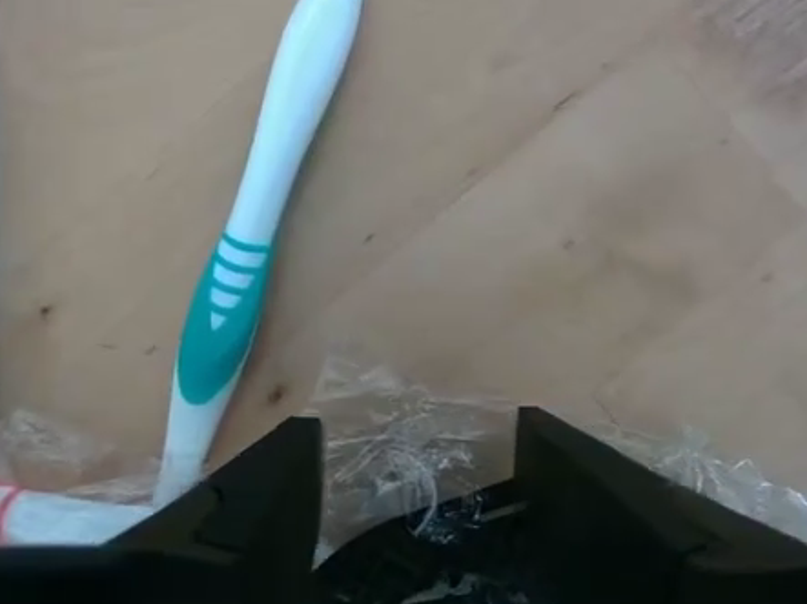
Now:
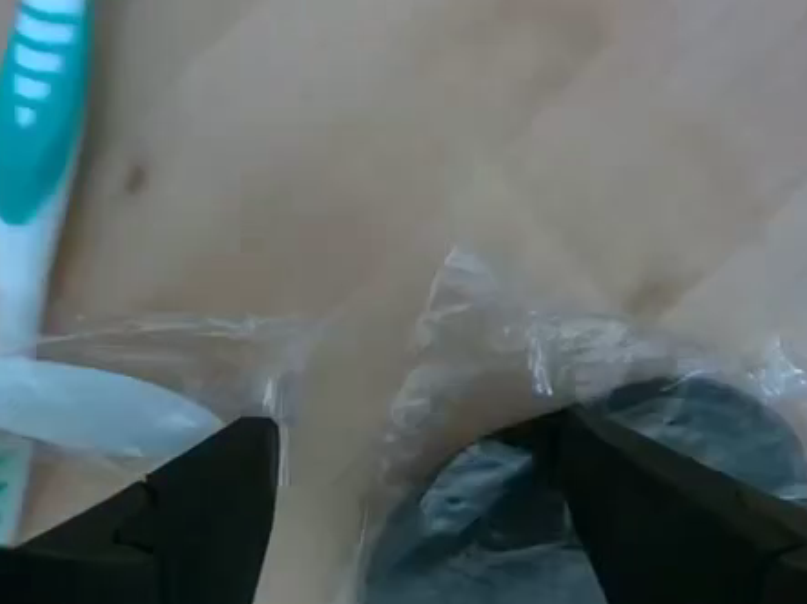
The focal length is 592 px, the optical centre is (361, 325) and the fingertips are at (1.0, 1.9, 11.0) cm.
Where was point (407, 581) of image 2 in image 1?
out of view
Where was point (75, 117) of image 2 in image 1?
[251, 327]
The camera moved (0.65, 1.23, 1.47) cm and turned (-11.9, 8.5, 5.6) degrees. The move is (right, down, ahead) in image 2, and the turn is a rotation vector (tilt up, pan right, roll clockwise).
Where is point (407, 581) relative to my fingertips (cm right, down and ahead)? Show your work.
In image 1: out of view, so can't triangulate
Depth by eye ≈ 11.2 cm
Right of the camera = (x - centre x) * depth / focal length = (407 - 361) * 11.2 / 592 = 0.9 cm
Down from the camera = (y - centre y) * depth / focal length = (581 - 325) * 11.2 / 592 = 4.8 cm
From the fingertips = (right, down, depth) - fingertips = (0.9, 4.8, 11.2) - (1.0, 1.9, 11.0) = (-0.1, 2.9, 0.2) cm
Between the fingers? no
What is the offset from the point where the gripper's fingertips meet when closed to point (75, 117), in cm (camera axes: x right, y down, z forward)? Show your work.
In image 1: (251, 327)
Lens distortion: small
Corrected for the turn = (251, 327) rotated by (11.9, -8.5, -5.6) degrees = (148, 216)
Disparity in y = 216 - 117 = 99 px
Pixels from centre = 216 - 325 = -109 px
Depth = (focal length * move down - pixels from centre * move ahead) / disparity = (592 * 1.23 - (-109) * 1.47) / 99 = (728.16 - (-160.23)) / 99 = 888.39 / 99 = 9.0 cm
Right of the camera = (x - centre x) * depth / focal length = (75 - 361) * 9.0 / 592 = -4.3 cm
Down from the camera = (y - centre y) * depth / focal length = (117 - 325) * 9.0 / 592 = -3.2 cm
From the fingertips = (right, down, depth) - fingertips = (-4.3, -3.2, 9.0) - (1.0, 1.9, 11.0) = (-5.3, -5.1, -2.0) cm
Between the fingers? no
